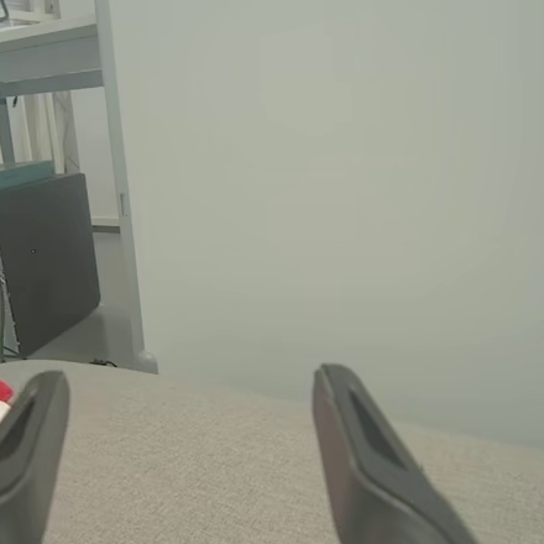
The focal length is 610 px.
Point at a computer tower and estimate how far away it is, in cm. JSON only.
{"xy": [20, 235], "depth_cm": 162.9}
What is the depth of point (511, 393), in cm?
69.7
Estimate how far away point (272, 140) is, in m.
0.758
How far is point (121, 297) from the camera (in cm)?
222.6
